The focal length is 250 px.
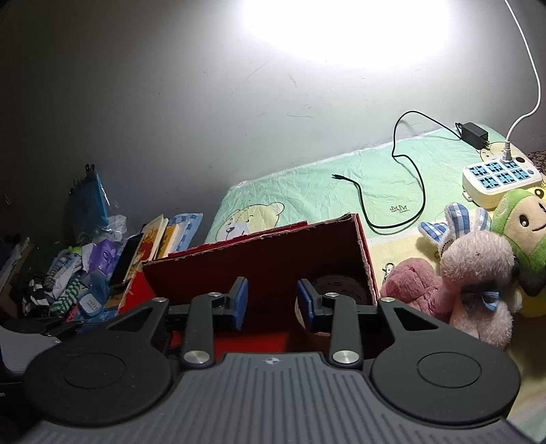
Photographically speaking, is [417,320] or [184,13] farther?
[184,13]

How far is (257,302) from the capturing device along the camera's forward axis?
34.4 cm

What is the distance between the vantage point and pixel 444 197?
0.381 meters

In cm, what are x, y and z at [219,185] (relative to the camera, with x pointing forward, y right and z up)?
(73.5, -16.2, 10.4)

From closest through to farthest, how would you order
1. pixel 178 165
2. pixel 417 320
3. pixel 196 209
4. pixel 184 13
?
pixel 417 320, pixel 184 13, pixel 178 165, pixel 196 209

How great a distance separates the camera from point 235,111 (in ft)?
1.960

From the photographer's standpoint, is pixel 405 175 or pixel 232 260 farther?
pixel 405 175

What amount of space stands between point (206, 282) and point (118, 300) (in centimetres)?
34.8

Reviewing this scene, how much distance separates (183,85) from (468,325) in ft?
2.358

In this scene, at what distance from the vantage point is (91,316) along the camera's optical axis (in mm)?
498

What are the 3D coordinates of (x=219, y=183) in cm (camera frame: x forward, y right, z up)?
(73.1, -15.9, 11.1)

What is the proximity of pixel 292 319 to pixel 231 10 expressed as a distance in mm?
640

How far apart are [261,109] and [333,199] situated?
0.290 metres

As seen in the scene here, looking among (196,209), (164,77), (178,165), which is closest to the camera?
(164,77)

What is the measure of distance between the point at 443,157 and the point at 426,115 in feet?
0.500

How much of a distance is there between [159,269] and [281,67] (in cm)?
50.0

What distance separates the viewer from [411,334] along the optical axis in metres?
0.061

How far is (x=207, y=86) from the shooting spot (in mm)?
559

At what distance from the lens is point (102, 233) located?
2.410ft

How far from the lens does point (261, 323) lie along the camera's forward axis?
0.334m

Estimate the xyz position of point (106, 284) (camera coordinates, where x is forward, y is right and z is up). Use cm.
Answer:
(59.1, -47.4, -17.8)

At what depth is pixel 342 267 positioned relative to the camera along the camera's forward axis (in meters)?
0.288

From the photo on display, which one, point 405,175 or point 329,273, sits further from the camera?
point 405,175
